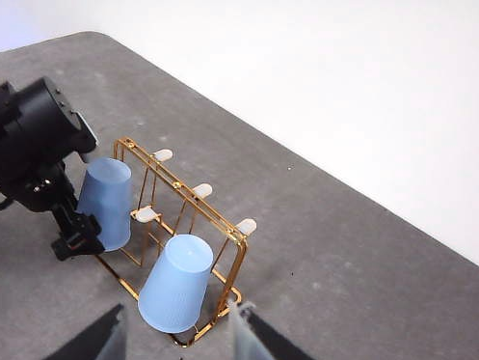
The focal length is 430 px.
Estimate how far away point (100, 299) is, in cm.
59.1
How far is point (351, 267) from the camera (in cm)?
72.0
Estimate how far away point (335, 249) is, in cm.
74.2
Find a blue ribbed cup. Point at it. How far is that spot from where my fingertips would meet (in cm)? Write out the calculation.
Where the fingertips would meet: pixel (190, 334), depth: about 12.3 cm
Blue ribbed cup: pixel (172, 294), depth: about 48.8 cm
Forward = object depth - fingertip depth = 48.8 - 12.3 = 36.5 cm
Right of the fingertips: about -1.8 cm
Down from the fingertips: about 4.3 cm
Total distance = sqrt(forward^2 + right^2 + down^2) = sqrt(36.5^2 + (-1.8)^2 + 4.3^2) = 36.8 cm
